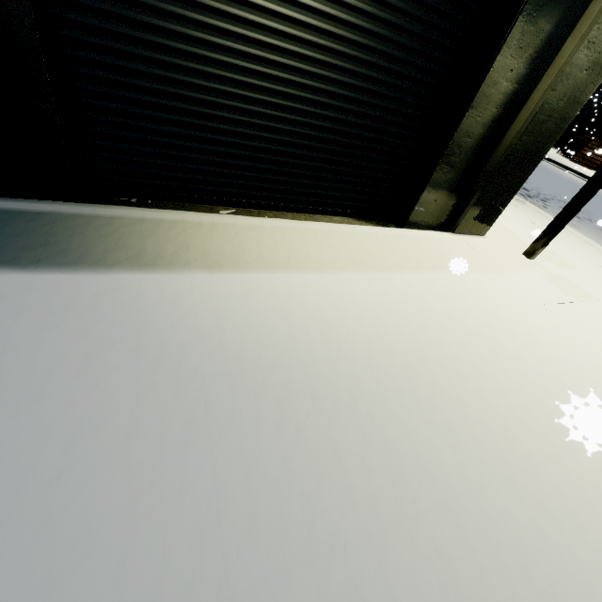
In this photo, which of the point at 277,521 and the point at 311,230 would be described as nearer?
the point at 277,521

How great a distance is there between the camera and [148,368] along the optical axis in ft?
7.29

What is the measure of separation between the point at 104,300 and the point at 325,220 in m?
3.58

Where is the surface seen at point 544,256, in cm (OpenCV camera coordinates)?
(509, -93, 630)

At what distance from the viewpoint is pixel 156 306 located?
2.67 metres

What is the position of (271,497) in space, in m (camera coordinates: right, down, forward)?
(-0.18, 1.20, 1.84)

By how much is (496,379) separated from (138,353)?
3403 millimetres

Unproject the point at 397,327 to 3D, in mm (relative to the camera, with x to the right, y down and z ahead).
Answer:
(1064, 296, 3320)

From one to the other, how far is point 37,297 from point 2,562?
1.77 metres

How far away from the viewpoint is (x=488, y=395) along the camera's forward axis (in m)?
2.93

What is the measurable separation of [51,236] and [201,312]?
1.72 meters

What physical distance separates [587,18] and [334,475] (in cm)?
621

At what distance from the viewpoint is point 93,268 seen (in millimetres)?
2789

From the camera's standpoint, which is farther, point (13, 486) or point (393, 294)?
point (393, 294)

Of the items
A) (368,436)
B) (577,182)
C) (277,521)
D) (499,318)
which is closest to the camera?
(277,521)

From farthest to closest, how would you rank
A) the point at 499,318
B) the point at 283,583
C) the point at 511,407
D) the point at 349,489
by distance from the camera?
the point at 499,318 > the point at 511,407 > the point at 349,489 > the point at 283,583

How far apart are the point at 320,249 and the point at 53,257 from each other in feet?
9.46

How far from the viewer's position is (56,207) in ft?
10.8

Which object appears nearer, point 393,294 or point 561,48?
point 393,294

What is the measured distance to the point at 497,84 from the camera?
421cm

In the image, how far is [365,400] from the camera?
8.23 ft

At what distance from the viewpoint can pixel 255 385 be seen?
7.73ft

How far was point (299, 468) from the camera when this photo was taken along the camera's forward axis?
2.00 metres
